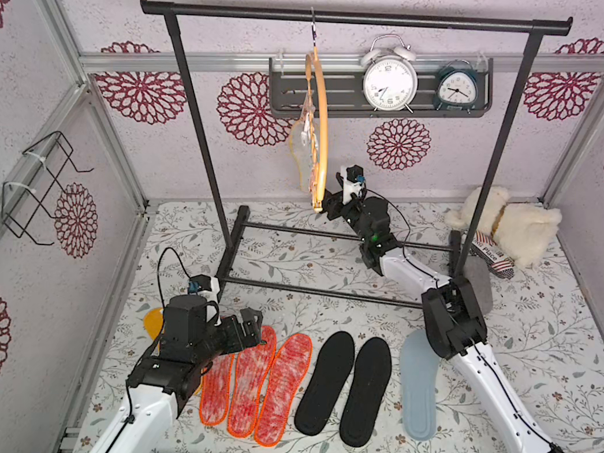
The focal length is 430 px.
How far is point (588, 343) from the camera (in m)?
0.962
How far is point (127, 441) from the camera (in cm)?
49.5
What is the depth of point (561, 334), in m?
0.973
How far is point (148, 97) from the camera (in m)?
1.027
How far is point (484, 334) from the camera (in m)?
0.774
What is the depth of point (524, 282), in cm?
106.2
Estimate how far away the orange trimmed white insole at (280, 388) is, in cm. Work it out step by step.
Opposite edges: (260, 444), (300, 332)
Real span ≈ 24.0 cm
Apparent span = √((300 − 260)² + (444 − 332)²) = 119 px
Distance from the camera = focal length × real span / apparent span = 430 × 24.0 / 119 = 86.7 cm
